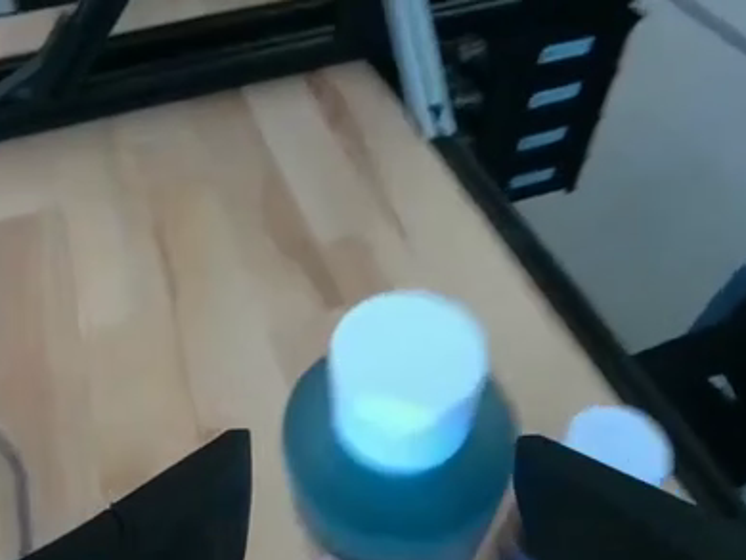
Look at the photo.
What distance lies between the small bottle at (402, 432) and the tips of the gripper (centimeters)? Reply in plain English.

From the end effector fingertips to the small bottle at (402, 432) it is 0.7 centimeters.

